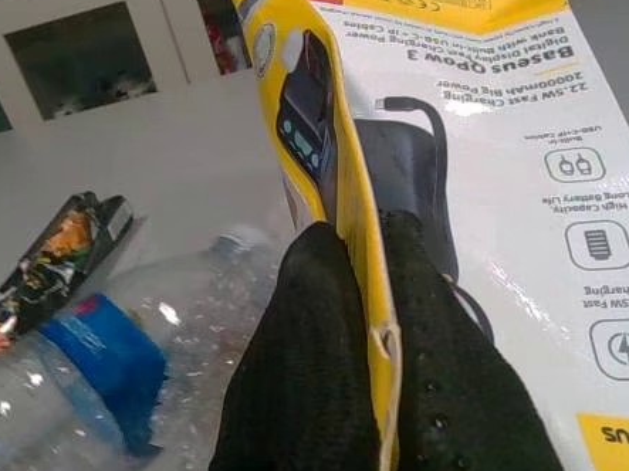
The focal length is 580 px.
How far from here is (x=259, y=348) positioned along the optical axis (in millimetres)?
70

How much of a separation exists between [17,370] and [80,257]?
13.8 centimetres

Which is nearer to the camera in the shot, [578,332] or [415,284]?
[415,284]

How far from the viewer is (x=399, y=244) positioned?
79 mm

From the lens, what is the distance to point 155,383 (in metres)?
0.185

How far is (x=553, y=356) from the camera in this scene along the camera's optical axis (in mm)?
108

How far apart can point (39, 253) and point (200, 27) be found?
857 mm

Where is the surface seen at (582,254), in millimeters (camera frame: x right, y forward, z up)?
(56, 121, -4)

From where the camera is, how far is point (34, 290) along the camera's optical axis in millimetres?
283

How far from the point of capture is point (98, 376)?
0.177 metres

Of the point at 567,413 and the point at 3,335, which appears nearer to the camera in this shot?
the point at 567,413

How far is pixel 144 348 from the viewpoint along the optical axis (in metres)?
0.186

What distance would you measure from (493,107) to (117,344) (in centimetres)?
13.3

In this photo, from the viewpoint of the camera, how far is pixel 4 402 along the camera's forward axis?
0.592 feet

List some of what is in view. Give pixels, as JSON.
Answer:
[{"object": "clear plastic bottle", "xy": [30, 405]}]

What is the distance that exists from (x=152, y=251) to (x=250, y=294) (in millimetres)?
150

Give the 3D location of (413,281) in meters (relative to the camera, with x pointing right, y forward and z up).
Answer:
(0.012, 0.072, -0.006)
